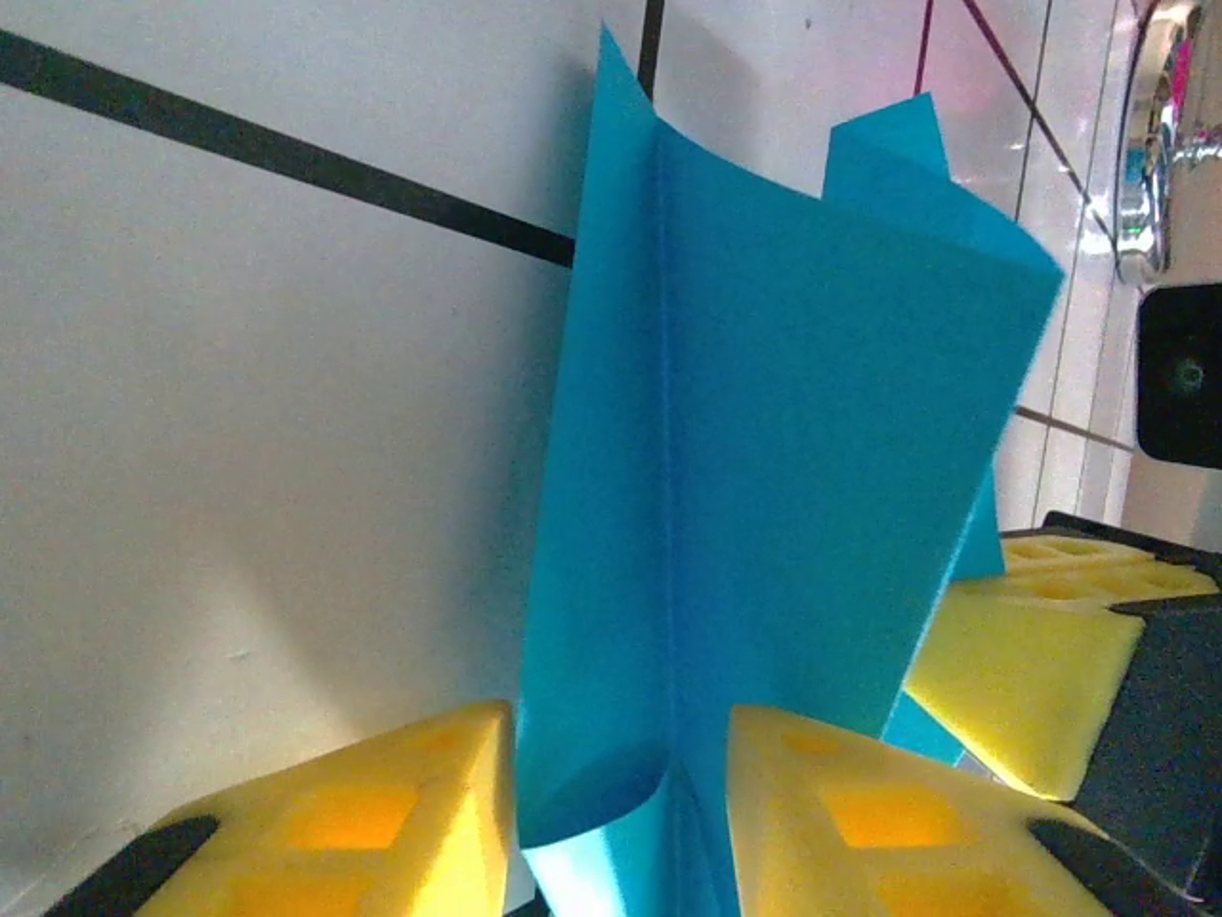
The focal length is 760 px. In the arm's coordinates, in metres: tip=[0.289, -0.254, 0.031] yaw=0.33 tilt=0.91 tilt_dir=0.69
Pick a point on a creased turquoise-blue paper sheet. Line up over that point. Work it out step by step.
Creased turquoise-blue paper sheet: at (787, 383)
Going straight down, the gripper lands at: (579, 720)
Gap right in the picture ≈ 0.013 m
Gap up in the picture ≈ 0.044 m
Picture right, in the arm's axes = (cos(yaw), sin(yaw)) = (cos(0.33), sin(0.33)) = (0.946, 0.324)
Picture up, in the arm's axes = (-sin(yaw), cos(yaw)) = (-0.324, 0.946)
Move = gap right × picture right + gap up × picture up = 0.013 × (0.946, 0.324) + 0.044 × (-0.324, 0.946) = (-0.002, 0.046) m
New position = tip + move = (0.289, -0.254) + (-0.002, 0.046) = (0.287, -0.208) m
Distance to move = √((-0.002)² + 0.046²) = 0.046 m
Lined up before moving (within 0.02 m)? 0.046 ≥ 0.02, so no
